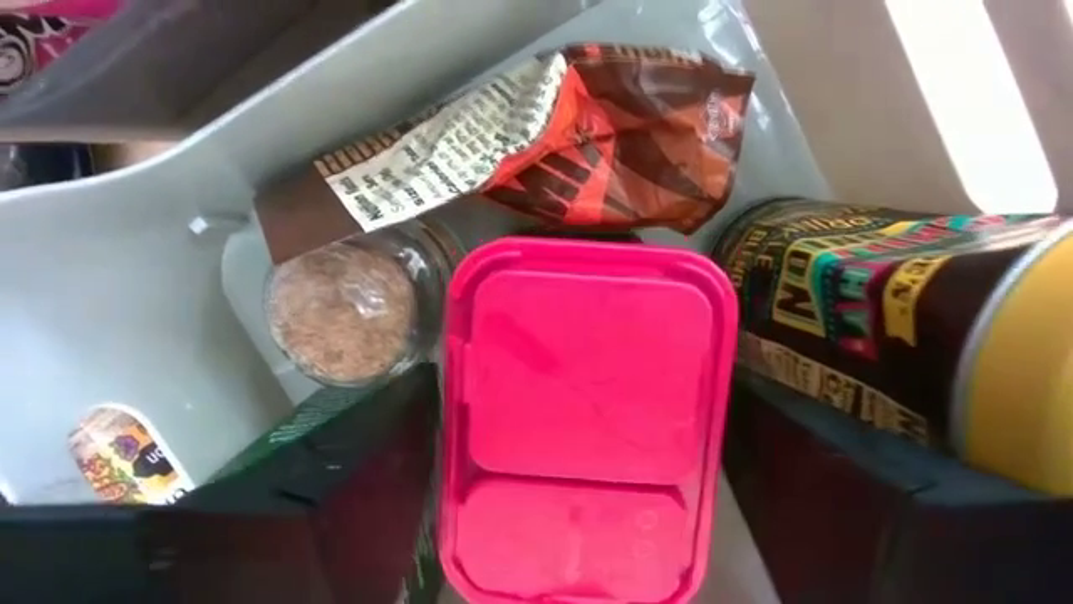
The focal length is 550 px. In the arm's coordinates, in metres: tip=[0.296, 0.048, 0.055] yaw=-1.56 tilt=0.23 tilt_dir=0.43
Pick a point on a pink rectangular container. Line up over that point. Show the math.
Pink rectangular container: at (594, 324)
Going straight down, the gripper lands at: (584, 388)
Offset right in the picture ≈ 0.001 m
Offset up in the picture ≈ 0.019 m
Picture right, in the arm's axes = (cos(yaw), sin(yaw)) = (cos(-1.56), sin(-1.56)) = (0.011, -1.000)
Picture up, in the arm's axes = (-sin(yaw), cos(yaw)) = (1.000, 0.011)
Move = offset right × picture right + offset up × picture up = 0.001 × (0.011, -1.000) + 0.019 × (1.000, 0.011) = (0.019, -0.001) m
New position = tip + move = (0.296, 0.048) + (0.019, -0.001) = (0.315, 0.047) m
Distance to move = √(0.019² + (-0.001)²) = 0.019 m
Lined up to begin with (within 0.02 m)? 0.019 < 0.02, so yes
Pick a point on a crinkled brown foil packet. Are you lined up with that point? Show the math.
Crinkled brown foil packet: at (594, 140)
Going straight down, the gripper lands at: (584, 388)
Offset right in the picture ≈ 0.002 m
Offset up in the picture ≈ 0.052 m
Picture right, in the arm's axes = (cos(yaw), sin(yaw)) = (cos(-1.56), sin(-1.56)) = (0.011, -1.000)
Picture up, in the arm's axes = (-sin(yaw), cos(yaw)) = (1.000, 0.011)
Move = offset right × picture right + offset up × picture up = 0.002 × (0.011, -1.000) + 0.052 × (1.000, 0.011) = (0.052, -0.001) m
New position = tip + move = (0.296, 0.048) + (0.052, -0.001) = (0.348, 0.047) m
Distance to move = √(0.052² + (-0.001)²) = 0.052 m
Lined up (within 0.02 m)? 0.052 ≥ 0.02, so no
